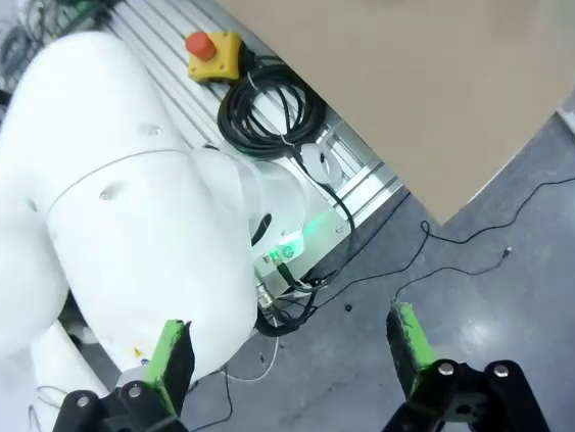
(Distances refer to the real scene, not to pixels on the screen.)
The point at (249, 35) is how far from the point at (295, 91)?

Roughly 4.6 inches in a straight line.

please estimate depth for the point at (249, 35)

Its depth is about 19.6 inches.

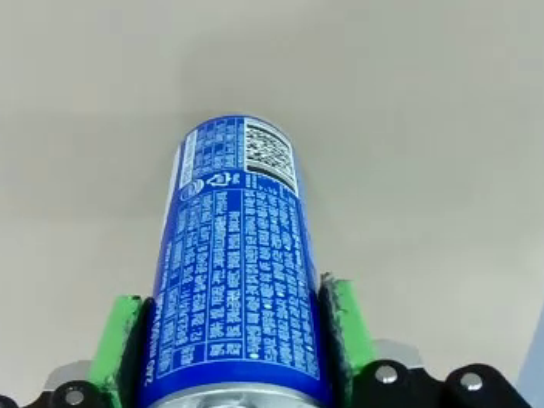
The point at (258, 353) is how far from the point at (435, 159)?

Roughly 5.6 inches in a straight line.

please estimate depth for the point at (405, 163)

Its depth is about 9.4 inches.

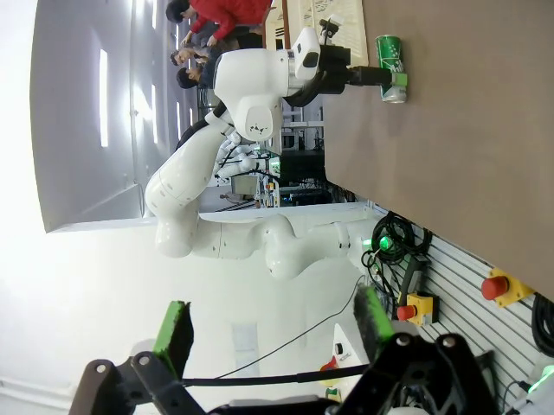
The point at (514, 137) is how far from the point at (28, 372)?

Roughly 76.8 inches in a straight line.

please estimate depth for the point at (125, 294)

Its depth is about 42.5 inches.

